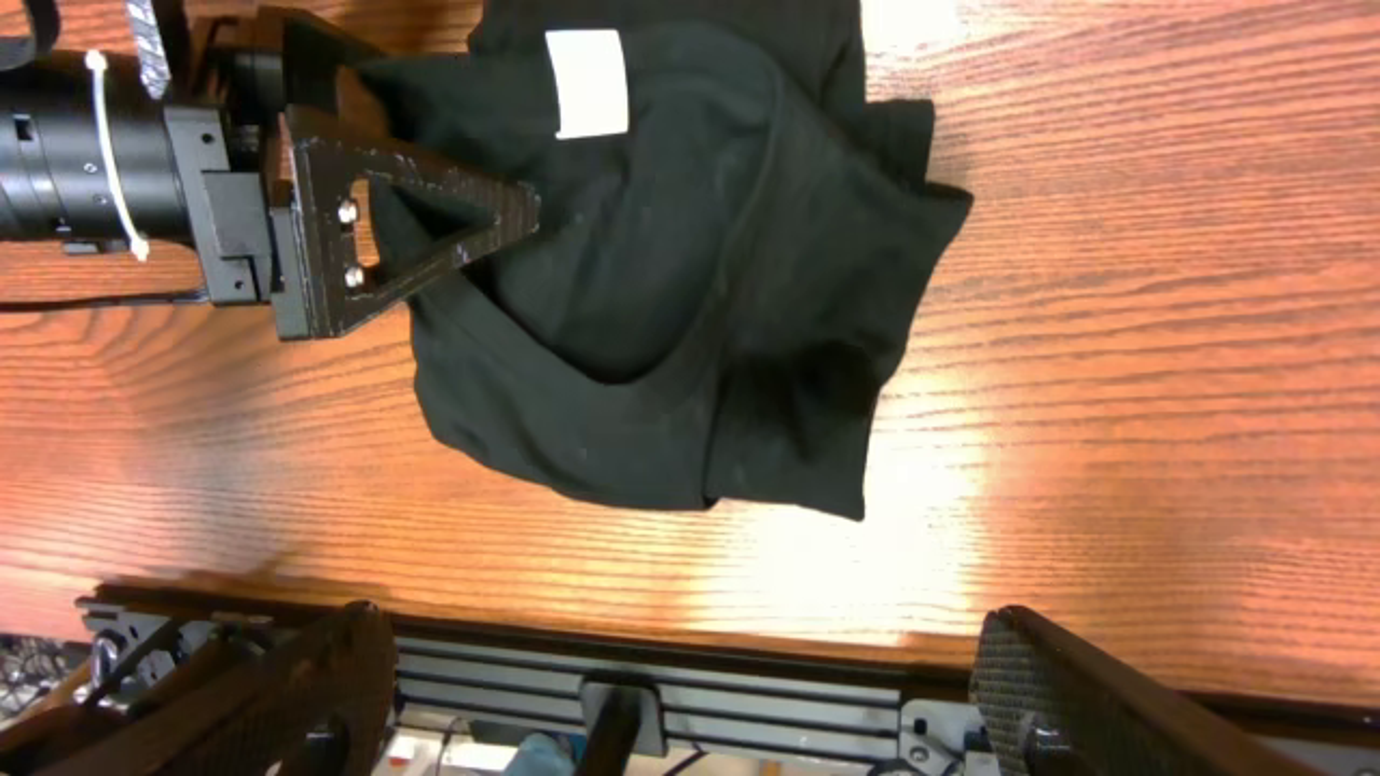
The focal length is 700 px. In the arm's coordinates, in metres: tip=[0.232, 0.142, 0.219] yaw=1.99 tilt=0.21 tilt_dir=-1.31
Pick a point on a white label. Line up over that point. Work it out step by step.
White label: at (587, 50)
Going straight down, the gripper lands at: (794, 274)
Offset right in the picture ≈ -0.082 m
Offset up in the picture ≈ 0.085 m
Picture right, in the arm's axes = (cos(yaw), sin(yaw)) = (cos(1.99), sin(1.99)) = (-0.407, 0.913)
Picture up, in the arm's axes = (-sin(yaw), cos(yaw)) = (-0.913, -0.407)
Move = offset right * picture right + offset up * picture up = -0.082 * (-0.407, 0.913) + 0.085 * (-0.913, -0.407) = (-0.044, -0.109) m
Target = tip + move = (0.232, 0.142) + (-0.044, -0.109) = (0.188, 0.033) m
Length of the move = sqrt((-0.044)^2 + (-0.109)^2) = 0.118 m
Lined up to begin with (within 0.02 m)? 0.118 >= 0.02, so no
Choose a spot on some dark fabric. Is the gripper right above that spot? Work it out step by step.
Dark fabric: at (658, 352)
Going straight down, the gripper lands at: (794, 274)
Offset right in the picture ≈ -0.054 m
Offset up in the picture ≈ -0.034 m
Picture right, in the arm's axes = (cos(yaw), sin(yaw)) = (cos(1.99), sin(1.99)) = (-0.407, 0.913)
Picture up, in the arm's axes = (-sin(yaw), cos(yaw)) = (-0.913, -0.407)
Move = offset right * picture right + offset up * picture up = -0.054 * (-0.407, 0.913) + (-0.034) * (-0.913, -0.407) = (0.053, -0.035) m
Target = tip + move = (0.232, 0.142) + (0.053, -0.035) = (0.285, 0.107) m
Length of the move = sqrt(0.053^2 + (-0.035)^2) = 0.064 m
Lined up (within 0.02 m)? 0.064 >= 0.02, so no
